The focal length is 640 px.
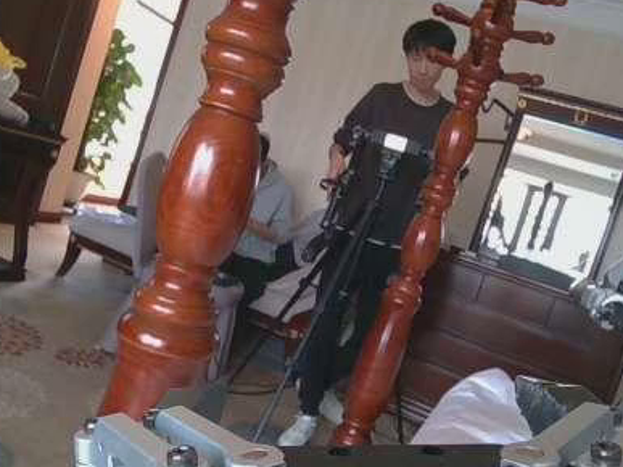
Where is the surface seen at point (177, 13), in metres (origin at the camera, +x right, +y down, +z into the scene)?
(-0.925, -1.529, 4.477)

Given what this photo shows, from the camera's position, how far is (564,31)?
11.630ft

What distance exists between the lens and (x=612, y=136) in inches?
132.38

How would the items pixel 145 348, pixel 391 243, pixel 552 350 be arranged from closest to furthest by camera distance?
pixel 145 348 < pixel 391 243 < pixel 552 350

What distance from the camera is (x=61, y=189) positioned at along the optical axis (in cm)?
523.8

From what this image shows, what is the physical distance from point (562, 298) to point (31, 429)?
2.356 meters

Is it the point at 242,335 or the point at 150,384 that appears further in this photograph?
the point at 242,335

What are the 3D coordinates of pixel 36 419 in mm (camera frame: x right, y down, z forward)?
(-879, 596, 2050)

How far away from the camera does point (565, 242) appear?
343.4 cm

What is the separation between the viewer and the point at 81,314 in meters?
3.213

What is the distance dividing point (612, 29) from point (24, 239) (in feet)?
11.190

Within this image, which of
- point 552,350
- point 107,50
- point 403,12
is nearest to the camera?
point 552,350

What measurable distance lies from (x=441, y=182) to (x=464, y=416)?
1.641 feet

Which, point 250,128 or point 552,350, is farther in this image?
point 552,350

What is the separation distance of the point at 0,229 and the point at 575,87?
12.617 feet

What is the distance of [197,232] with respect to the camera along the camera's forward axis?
53.2 cm

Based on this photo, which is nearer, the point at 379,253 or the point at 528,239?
the point at 379,253

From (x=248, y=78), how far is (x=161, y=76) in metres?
4.206

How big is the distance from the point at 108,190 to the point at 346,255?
3919mm

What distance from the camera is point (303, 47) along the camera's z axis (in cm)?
412.9

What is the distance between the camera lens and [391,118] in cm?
246.4

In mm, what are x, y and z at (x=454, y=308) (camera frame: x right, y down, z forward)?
(740, 387, 3237)

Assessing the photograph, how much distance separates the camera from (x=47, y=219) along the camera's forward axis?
5.222 metres
